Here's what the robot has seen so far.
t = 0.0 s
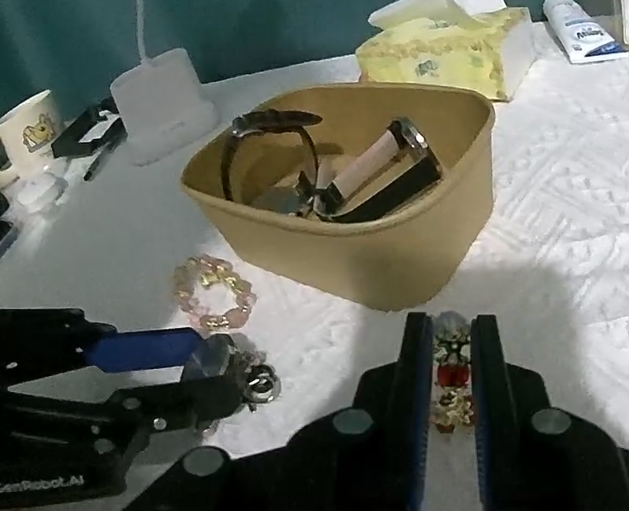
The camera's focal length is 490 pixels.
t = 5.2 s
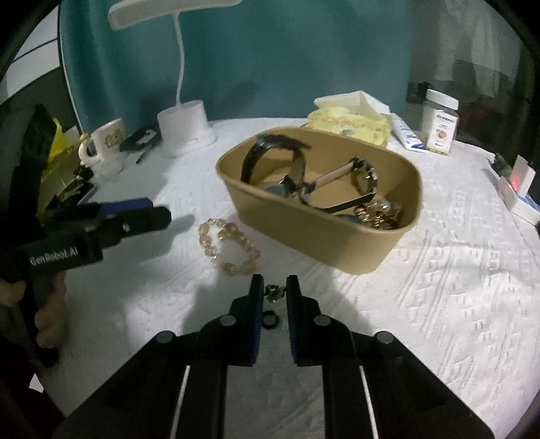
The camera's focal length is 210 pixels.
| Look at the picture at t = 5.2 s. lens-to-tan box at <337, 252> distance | 5.3 in |
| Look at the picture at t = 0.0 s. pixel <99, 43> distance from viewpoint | 22.9 in |
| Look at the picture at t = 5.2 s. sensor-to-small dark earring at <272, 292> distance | 5.0 in |
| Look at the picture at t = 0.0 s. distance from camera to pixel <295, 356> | 8.6 in |
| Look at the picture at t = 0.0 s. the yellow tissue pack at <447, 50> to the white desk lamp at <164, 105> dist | 11.7 in |
